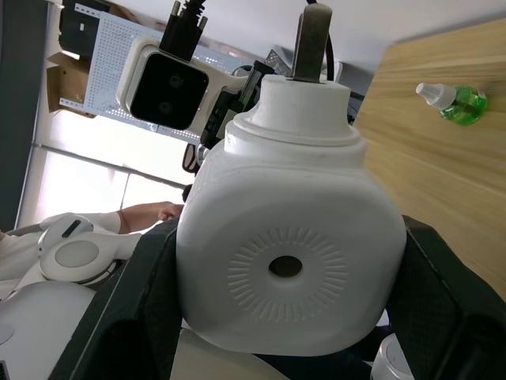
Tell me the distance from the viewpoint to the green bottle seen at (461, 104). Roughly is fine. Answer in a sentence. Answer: The distance between the lens and the green bottle seen at (461, 104) is 0.37 m.
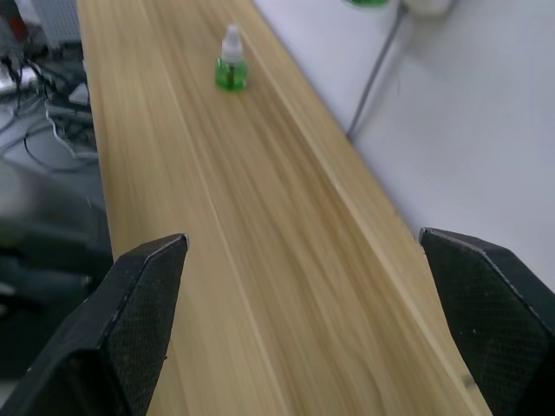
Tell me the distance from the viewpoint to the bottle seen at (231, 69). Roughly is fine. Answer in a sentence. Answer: The distance between the lens and the bottle seen at (231, 69) is 0.44 m.
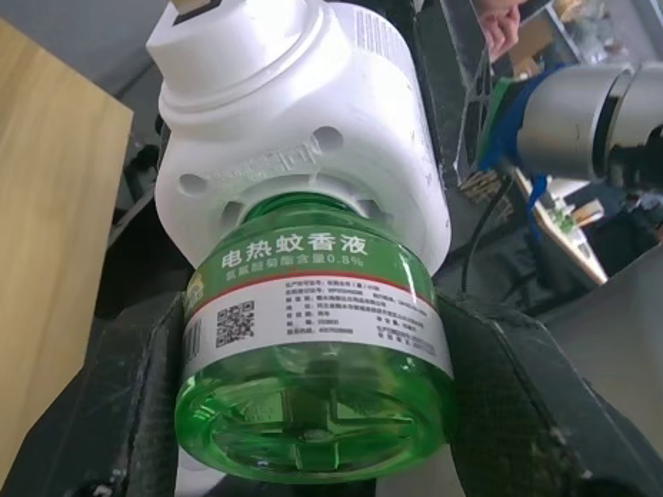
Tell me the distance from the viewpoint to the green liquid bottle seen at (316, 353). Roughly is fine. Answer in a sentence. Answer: The distance between the lens and the green liquid bottle seen at (316, 353) is 0.07 m.
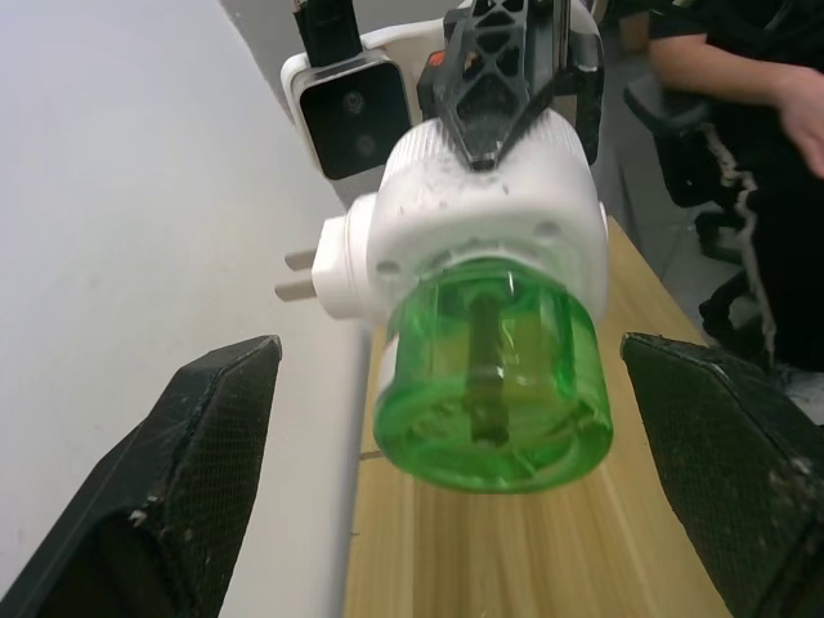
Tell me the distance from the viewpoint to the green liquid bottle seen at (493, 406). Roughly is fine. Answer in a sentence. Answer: The distance between the lens and the green liquid bottle seen at (493, 406) is 0.09 m.
